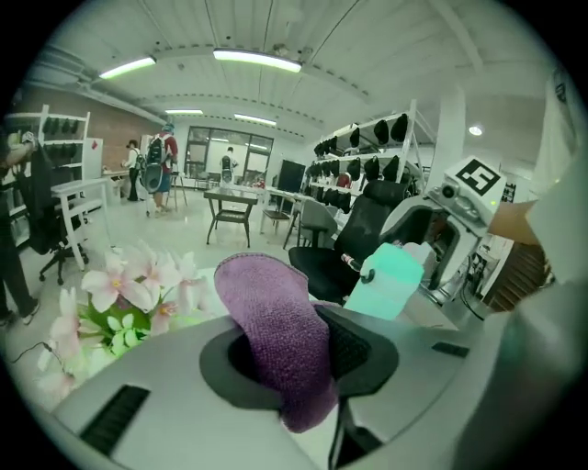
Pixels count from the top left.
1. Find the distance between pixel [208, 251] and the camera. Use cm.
around 148.6 cm
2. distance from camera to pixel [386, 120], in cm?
around 101.1 cm
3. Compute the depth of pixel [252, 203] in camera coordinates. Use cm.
around 154.4 cm
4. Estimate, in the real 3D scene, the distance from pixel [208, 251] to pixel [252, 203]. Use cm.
around 78.5 cm
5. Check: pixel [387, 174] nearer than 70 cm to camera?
no
